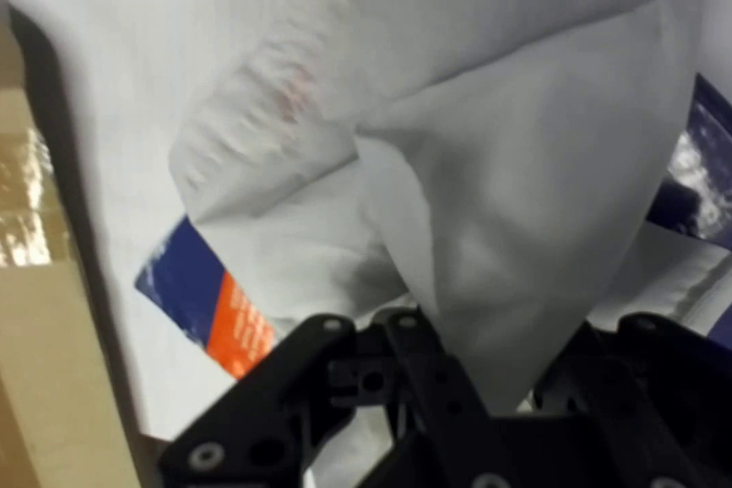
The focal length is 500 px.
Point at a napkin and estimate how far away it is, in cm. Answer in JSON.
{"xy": [522, 169], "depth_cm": 13.3}
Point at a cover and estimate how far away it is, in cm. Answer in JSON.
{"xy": [176, 274], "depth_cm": 18.9}
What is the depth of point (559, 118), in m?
0.13
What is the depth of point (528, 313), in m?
0.13
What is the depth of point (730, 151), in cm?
13.2
